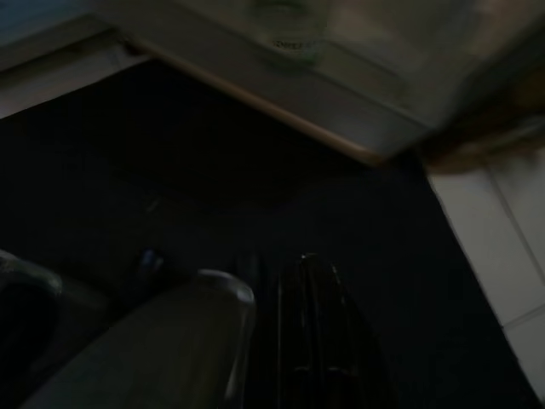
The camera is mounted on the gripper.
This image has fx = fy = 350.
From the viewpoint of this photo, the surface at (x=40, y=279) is 0.357 metres away.
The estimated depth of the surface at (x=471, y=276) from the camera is 0.647 metres.
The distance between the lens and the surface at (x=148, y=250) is 0.598 metres.
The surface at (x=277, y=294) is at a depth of 0.085 metres.
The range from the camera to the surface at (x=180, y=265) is 0.603 metres.
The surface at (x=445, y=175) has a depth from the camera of 0.660 metres.
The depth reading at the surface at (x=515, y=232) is 0.663 metres.
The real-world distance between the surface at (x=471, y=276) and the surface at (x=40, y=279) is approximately 0.686 metres.
